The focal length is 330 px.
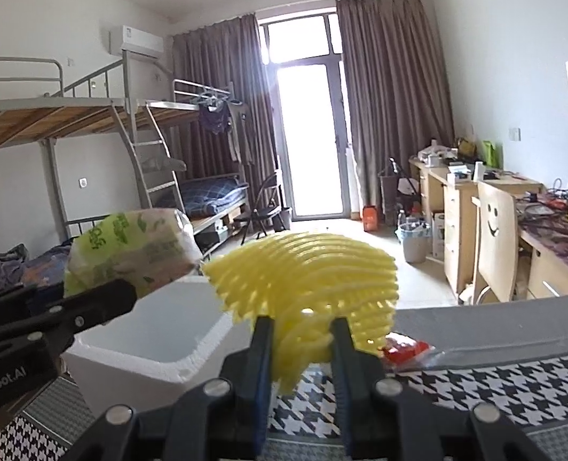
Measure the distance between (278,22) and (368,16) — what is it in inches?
44.72

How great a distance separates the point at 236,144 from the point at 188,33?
181.9cm

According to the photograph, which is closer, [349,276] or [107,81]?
[349,276]

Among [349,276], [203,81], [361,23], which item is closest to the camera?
[349,276]

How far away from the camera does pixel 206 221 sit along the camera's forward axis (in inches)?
117.22

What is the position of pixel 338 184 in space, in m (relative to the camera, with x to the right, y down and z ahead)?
(0.669, -0.563, 3.966)

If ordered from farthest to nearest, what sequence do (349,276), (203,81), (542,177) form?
(203,81) → (542,177) → (349,276)

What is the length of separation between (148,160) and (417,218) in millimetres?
2202

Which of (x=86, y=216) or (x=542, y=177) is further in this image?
(x=86, y=216)

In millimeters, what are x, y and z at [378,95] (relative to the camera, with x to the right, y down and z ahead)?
(1052, -1549, 3393)

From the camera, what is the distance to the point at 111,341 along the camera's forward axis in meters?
0.31

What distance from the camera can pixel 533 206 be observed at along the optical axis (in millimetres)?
985

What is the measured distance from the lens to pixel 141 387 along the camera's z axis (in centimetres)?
21.6

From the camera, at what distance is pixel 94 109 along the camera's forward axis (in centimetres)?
166.1

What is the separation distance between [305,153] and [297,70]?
1066 millimetres

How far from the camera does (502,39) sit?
1.57 meters

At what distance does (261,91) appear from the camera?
12.028ft

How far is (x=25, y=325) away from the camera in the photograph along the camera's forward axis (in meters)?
0.10

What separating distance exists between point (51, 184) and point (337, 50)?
3.38 meters

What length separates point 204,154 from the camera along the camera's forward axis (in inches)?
160.40

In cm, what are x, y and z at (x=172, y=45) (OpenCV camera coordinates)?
(-153.3, -250.7, 374.8)

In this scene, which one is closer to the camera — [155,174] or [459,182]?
[459,182]

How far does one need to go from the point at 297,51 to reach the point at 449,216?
9.558 feet
